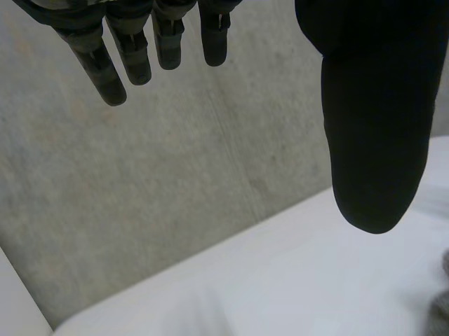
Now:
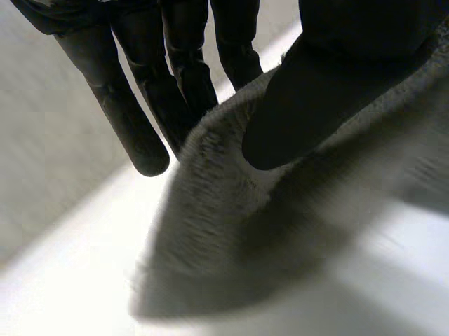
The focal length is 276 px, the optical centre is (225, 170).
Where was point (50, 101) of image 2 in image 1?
[159, 196]
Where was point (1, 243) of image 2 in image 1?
[93, 285]
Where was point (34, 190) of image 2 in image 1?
[126, 254]
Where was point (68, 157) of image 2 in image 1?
[156, 236]
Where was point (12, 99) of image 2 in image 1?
[137, 190]
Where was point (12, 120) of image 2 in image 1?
[132, 203]
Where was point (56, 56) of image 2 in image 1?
[174, 167]
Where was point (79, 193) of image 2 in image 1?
[154, 264]
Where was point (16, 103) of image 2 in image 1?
[138, 193]
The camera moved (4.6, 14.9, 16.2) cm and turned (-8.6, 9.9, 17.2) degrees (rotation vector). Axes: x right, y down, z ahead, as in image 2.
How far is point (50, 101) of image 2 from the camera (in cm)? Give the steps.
In image 1: (159, 196)
Lens distortion: small
With the camera's turn undone = (159, 196) rotated by (8.6, -9.9, -17.2) degrees = (112, 182)
Disparity in y = 182 - 101 = 81 px
Pixels from centre = 182 - 170 = 12 px
Depth = (focal length * move down - pixels from centre * move ahead) / disparity = (276 * 14.9 - 12 * 16.2) / 81 = (4112.4 - 194.4) / 81 = 3918 / 81 = 48.4 cm
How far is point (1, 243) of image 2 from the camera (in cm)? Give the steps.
In image 1: (93, 285)
Lens distortion: small
With the camera's turn undone = (93, 285) rotated by (8.6, -9.9, -17.2) degrees = (77, 288)
Disparity in x = 77 - 1 = 76 px
Pixels from centre = 77 - 225 = -148 px
Depth = (focal length * move right - pixels from centre * move ahead) / disparity = (276 * 4.6 - (-148) * 16.2) / 76 = (1269.6 - (-2397.6)) / 76 = 3667.2 / 76 = 48.3 cm
